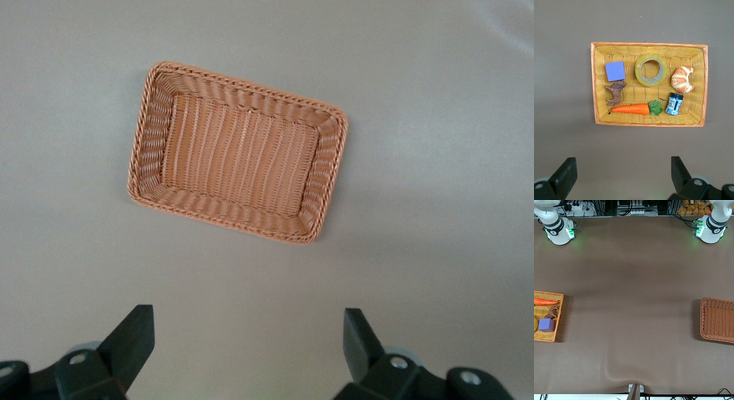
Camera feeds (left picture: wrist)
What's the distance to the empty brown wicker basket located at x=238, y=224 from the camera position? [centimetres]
56.8 cm from the camera.
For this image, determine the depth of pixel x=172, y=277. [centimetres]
Depth: 64.3 cm.
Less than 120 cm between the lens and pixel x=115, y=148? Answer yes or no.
Yes.
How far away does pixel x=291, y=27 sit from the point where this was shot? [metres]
0.576 m.
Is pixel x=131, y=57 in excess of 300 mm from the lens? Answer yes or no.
Yes.
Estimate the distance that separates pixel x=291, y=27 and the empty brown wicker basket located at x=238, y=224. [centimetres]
Straight line: 36.3 cm.
